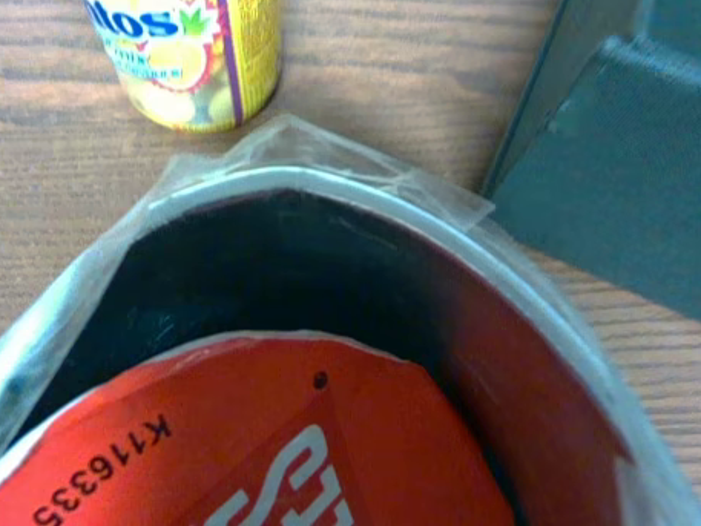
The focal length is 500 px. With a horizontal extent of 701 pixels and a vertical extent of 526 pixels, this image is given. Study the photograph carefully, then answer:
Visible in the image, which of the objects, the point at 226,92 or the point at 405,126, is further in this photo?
the point at 405,126

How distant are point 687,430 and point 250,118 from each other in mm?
170

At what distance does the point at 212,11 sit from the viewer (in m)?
0.124

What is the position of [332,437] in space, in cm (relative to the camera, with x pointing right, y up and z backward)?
(-0.3, -2.5, -7.0)

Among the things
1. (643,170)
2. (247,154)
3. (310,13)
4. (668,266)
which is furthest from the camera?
(310,13)

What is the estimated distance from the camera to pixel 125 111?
0.173m

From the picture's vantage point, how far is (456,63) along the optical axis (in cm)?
19.7

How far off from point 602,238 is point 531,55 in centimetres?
9.2

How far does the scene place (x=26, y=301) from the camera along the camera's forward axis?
14.4cm

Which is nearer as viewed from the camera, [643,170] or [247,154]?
[643,170]

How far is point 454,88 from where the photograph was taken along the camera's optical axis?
0.192 metres

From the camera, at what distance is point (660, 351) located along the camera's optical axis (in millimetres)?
163

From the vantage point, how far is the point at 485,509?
74 mm

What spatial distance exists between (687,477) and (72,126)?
22.4 centimetres

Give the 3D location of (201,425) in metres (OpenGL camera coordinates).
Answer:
(-0.020, -0.022, -0.065)

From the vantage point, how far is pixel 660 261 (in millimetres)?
147

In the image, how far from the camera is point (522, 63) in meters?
0.200

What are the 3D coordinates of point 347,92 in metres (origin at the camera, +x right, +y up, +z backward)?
(-0.002, 0.063, -0.186)

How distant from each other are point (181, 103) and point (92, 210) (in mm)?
46

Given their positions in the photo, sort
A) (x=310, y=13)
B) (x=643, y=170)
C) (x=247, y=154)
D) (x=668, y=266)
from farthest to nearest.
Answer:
(x=310, y=13) > (x=247, y=154) > (x=668, y=266) > (x=643, y=170)

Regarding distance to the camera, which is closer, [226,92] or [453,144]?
[226,92]

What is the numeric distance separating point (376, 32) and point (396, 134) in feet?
0.158

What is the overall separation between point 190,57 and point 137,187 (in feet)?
0.163
